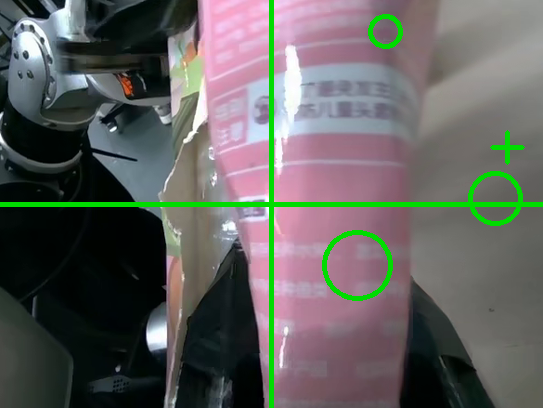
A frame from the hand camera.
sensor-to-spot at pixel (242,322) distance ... 6.3 centimetres
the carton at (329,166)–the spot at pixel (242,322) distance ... 3.0 centimetres
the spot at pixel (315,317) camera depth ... 5.5 centimetres
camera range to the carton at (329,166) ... 5.5 centimetres
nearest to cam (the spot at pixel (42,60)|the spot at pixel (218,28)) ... the spot at pixel (218,28)
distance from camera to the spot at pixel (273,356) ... 5.7 centimetres
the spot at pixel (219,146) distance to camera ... 6.3 centimetres
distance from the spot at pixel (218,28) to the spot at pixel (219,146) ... 2.0 centimetres
